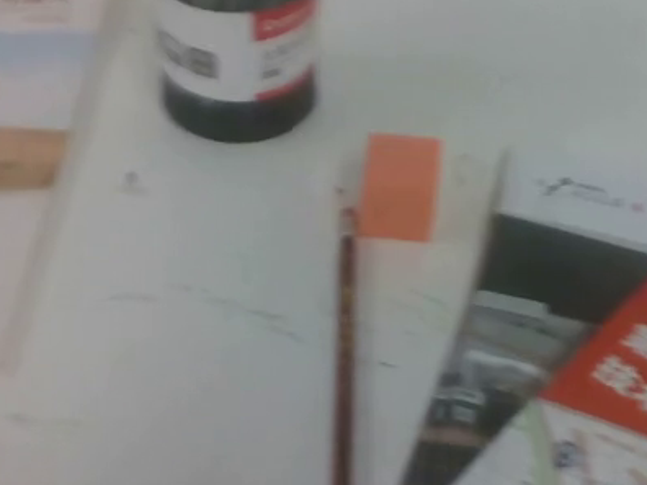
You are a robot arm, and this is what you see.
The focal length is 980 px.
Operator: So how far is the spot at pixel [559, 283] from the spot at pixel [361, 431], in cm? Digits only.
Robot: 12.5
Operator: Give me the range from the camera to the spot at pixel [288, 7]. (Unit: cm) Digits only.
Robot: 48.0
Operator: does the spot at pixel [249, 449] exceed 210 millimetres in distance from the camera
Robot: yes
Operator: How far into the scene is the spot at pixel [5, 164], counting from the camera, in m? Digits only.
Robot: 0.509
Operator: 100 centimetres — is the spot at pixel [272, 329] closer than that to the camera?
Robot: yes
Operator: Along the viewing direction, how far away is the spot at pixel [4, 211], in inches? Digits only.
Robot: 19.1
